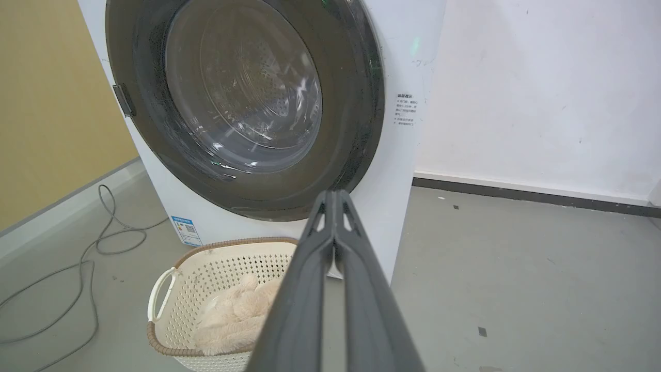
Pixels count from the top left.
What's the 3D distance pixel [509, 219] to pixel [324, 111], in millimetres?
820
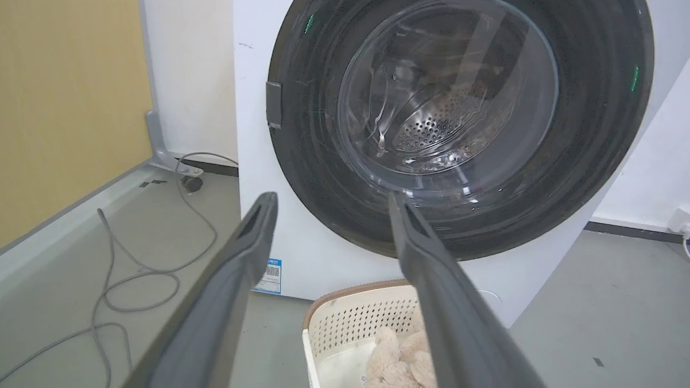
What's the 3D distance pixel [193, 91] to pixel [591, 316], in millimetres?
1388
